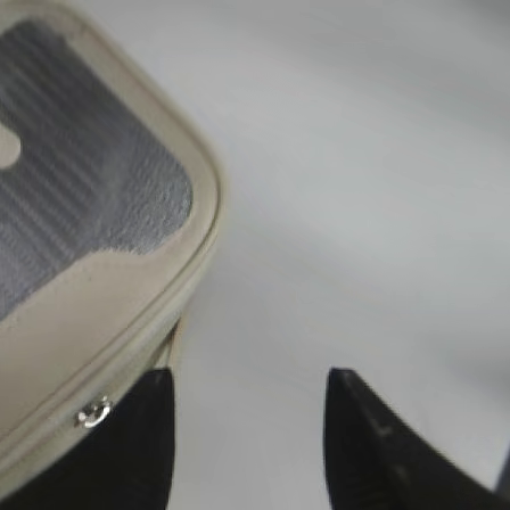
- side shift to align with the bag at (48, 198): Left 7.1 cm
- end effector to the bag at (48, 198) axial: 9.7 cm
- Aim at the bag at (48, 198) image vertical direction: Up
